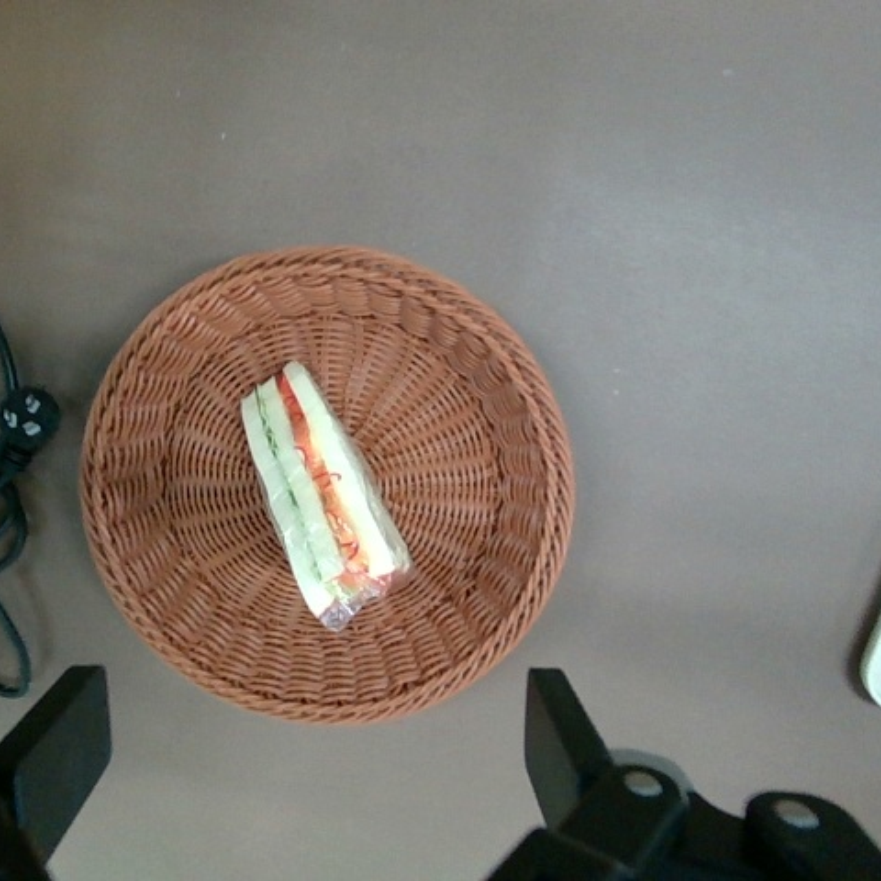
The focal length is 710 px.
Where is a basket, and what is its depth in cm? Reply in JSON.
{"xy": [446, 404], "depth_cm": 44.6}
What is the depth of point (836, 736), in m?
0.50
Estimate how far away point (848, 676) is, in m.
0.49
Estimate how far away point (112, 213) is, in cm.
44.2
